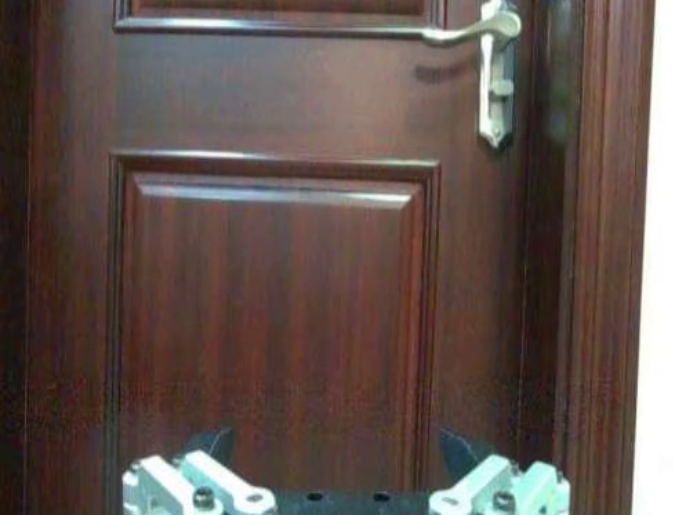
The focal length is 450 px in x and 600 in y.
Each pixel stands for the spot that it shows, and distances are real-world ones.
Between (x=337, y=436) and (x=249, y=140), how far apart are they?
1.061 ft

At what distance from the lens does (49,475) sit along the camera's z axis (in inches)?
23.09

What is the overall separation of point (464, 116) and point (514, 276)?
0.171 m

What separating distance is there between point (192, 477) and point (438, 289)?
1.625 feet

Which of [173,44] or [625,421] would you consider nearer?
[625,421]

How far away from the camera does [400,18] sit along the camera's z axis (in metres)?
0.618

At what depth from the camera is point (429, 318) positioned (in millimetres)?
605

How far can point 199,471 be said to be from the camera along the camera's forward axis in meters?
0.142

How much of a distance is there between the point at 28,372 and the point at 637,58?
794mm

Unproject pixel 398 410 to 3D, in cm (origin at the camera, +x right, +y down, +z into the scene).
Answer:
(7.4, 15.5, 60.2)

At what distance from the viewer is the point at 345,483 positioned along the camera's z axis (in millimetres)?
594

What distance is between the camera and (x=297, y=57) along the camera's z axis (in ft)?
2.016

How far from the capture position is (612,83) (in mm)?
501

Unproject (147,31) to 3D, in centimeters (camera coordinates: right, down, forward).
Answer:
(-26.8, -23.1, 61.2)

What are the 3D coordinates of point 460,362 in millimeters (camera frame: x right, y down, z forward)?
(155, 105, 603)

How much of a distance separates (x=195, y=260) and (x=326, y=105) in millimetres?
236

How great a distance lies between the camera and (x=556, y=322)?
521 mm

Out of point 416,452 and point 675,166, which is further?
point 416,452

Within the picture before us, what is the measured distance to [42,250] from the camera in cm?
59.5

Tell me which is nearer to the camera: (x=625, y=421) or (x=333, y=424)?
(x=625, y=421)

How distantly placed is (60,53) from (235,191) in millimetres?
282
